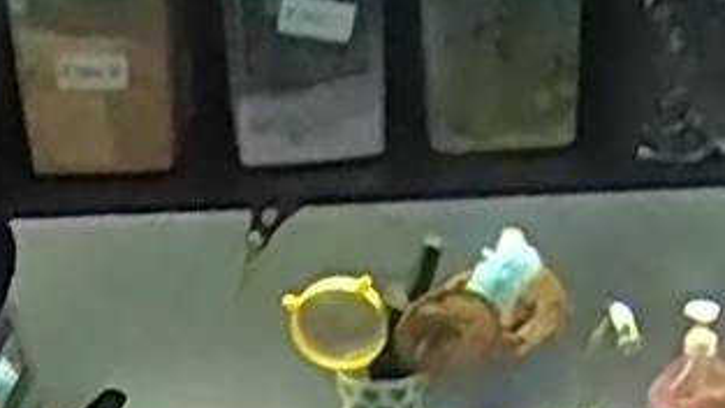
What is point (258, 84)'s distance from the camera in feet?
4.332

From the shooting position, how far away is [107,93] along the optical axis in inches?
51.65

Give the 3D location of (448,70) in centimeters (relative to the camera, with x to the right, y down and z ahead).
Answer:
(7.5, -11.7, 132.8)

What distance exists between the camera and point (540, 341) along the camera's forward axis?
1.611 meters

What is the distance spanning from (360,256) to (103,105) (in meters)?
0.324

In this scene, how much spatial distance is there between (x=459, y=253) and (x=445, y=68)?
0.932 feet

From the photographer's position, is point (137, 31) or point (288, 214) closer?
point (137, 31)

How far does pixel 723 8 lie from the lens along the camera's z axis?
53.24 inches

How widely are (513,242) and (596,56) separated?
22.2cm

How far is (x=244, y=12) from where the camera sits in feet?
4.242

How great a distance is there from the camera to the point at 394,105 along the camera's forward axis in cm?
135.1

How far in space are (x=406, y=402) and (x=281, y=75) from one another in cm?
42.4

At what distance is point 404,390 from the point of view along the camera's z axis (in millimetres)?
1566

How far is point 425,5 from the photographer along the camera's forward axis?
4.316 feet

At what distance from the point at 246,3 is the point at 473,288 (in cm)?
44.6

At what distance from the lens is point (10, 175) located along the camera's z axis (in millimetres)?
1372

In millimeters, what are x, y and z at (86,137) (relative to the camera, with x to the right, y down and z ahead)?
(-247, -60, 1331)

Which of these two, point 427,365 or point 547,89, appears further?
point 427,365

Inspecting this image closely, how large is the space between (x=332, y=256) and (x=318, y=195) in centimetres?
9.7

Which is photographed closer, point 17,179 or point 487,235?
point 17,179

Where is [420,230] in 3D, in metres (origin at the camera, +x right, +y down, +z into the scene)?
(0.058, 0.027, 1.528)
